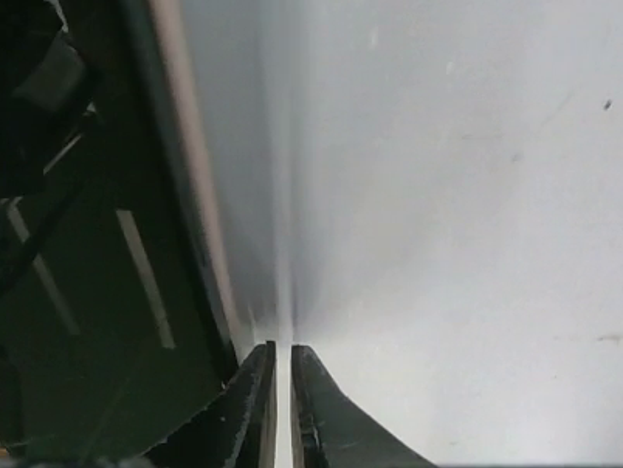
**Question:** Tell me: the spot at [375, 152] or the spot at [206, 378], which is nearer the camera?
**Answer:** The spot at [375, 152].

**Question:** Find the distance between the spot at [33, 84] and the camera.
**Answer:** ~4.2in.

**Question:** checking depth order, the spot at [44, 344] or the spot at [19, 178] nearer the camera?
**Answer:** The spot at [19, 178].

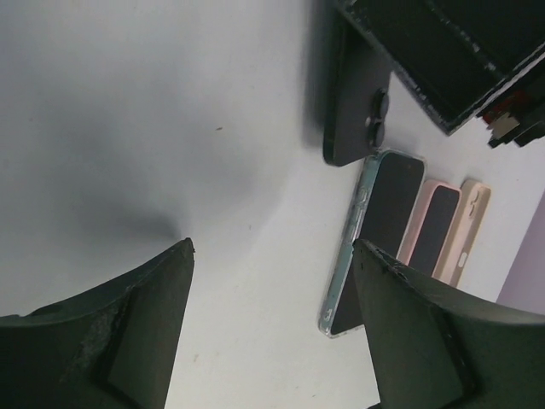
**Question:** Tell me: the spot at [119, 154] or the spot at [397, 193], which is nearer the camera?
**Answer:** The spot at [119, 154].

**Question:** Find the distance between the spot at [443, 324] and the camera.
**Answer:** ~2.7in.

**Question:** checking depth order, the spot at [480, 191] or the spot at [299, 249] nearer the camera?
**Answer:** The spot at [299, 249].

